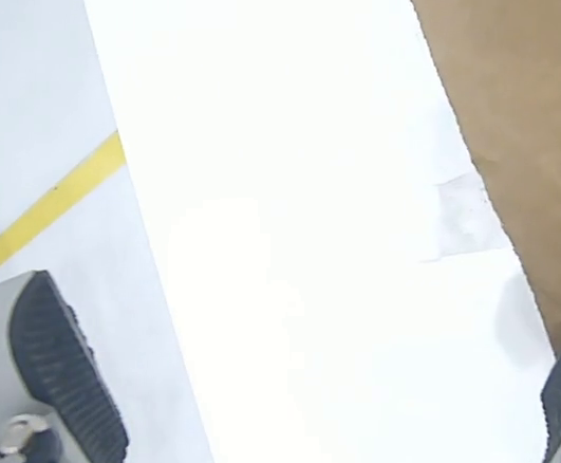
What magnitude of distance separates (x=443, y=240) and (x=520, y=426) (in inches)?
4.67

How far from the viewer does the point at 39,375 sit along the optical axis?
96mm

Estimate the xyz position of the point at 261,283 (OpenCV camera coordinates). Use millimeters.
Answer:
(-14, 40, 386)

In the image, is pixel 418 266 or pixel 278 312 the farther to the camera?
pixel 278 312

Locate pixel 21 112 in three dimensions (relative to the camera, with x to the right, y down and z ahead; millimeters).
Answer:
(-852, -389, 1757)

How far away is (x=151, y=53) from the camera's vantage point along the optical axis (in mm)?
462

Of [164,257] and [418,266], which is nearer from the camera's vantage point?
[418,266]

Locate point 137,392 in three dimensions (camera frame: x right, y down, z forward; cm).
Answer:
(-40.1, 45.1, 140.5)

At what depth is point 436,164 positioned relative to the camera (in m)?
0.31

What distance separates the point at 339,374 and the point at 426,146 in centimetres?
16.3

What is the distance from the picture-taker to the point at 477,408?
287 mm

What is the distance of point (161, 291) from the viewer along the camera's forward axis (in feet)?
4.43

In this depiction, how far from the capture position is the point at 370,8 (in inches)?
13.31

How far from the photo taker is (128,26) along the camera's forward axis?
0.48 m

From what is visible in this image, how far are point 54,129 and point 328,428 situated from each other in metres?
1.55

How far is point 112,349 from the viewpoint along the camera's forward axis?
4.830 feet

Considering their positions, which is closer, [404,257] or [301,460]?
[404,257]

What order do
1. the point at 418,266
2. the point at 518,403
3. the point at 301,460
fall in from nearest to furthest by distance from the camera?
1. the point at 518,403
2. the point at 418,266
3. the point at 301,460

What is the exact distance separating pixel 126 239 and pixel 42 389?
4.564ft

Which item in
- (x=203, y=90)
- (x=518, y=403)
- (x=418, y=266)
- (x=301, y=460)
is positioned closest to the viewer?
(x=518, y=403)

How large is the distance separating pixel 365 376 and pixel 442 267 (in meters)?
0.09

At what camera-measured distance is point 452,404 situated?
0.29m

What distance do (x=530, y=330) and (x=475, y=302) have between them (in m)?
0.04
